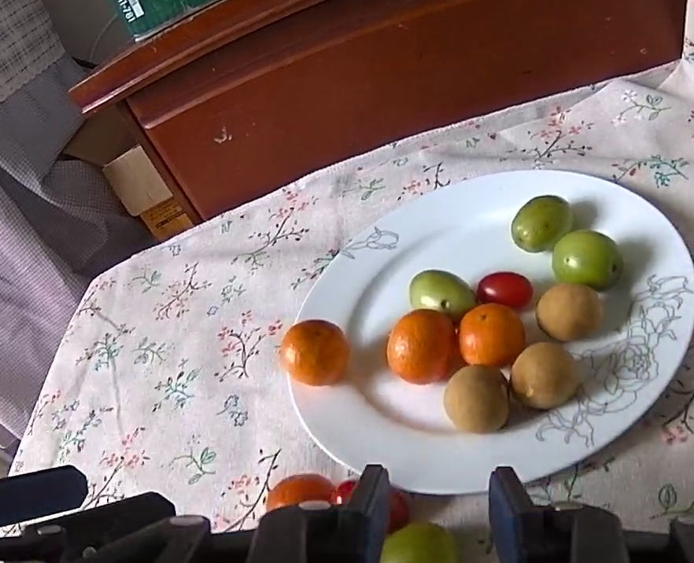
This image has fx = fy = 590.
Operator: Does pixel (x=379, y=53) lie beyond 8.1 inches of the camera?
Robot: yes
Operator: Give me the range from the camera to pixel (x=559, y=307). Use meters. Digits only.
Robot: 0.237
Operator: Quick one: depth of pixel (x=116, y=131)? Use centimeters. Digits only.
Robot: 69.6
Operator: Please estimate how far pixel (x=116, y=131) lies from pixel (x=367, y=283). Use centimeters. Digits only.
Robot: 51.7
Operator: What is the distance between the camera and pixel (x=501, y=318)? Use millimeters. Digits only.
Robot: 244
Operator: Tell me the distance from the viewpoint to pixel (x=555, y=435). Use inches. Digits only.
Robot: 8.3
